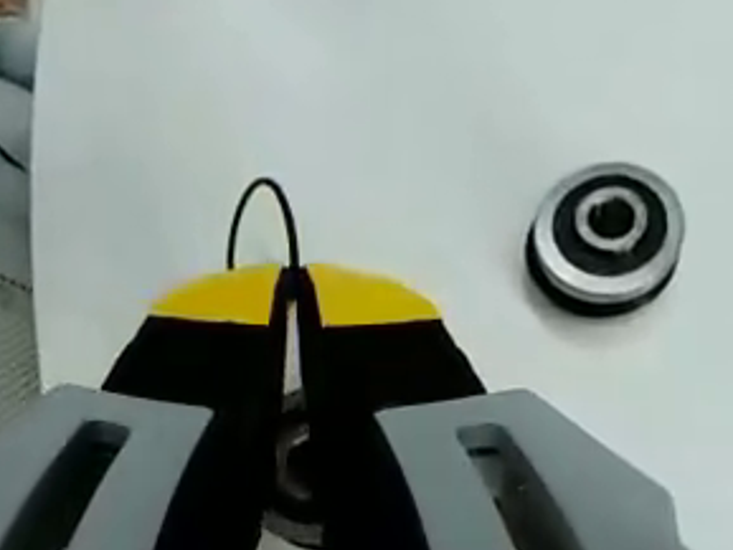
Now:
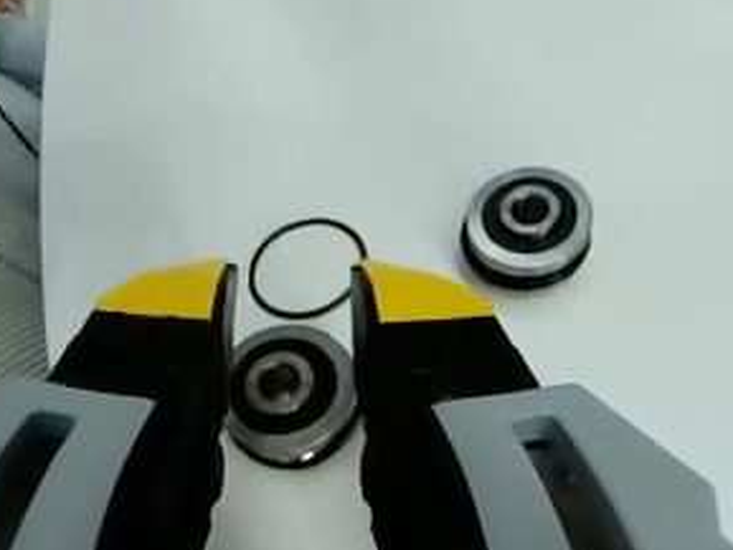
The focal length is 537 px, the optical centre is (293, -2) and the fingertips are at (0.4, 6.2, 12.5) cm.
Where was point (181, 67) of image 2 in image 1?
[181, 63]
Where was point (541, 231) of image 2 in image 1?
[626, 246]
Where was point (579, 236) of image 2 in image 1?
[670, 249]
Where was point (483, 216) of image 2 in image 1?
[554, 228]
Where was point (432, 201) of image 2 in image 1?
[485, 209]
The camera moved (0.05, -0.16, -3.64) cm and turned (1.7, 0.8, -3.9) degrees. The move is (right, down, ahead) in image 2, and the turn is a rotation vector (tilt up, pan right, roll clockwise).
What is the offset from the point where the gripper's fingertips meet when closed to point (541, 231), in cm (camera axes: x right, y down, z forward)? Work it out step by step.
Match in image 1: (626, 246)
Lens distortion: too large to triangulate
Estimated depth ~ 13.6 cm
Right of the camera ~ 7.3 cm
Down from the camera ~ 6.9 cm
From the fingertips = (right, down, depth) - fingertips = (7.3, 6.9, 13.6) - (0.4, 6.2, 12.5) = (6.9, 0.7, 1.1) cm
Between the fingers? no
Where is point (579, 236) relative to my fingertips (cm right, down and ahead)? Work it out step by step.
Match in image 1: (670, 249)
Lens distortion: too large to triangulate
Estimated depth ~ 13.2 cm
Right of the camera ~ 8.5 cm
Down from the camera ~ 7.1 cm
From the fingertips = (right, down, depth) - fingertips = (8.5, 7.1, 13.2) - (0.4, 6.2, 12.5) = (8.1, 0.9, 0.7) cm
Between the fingers? no
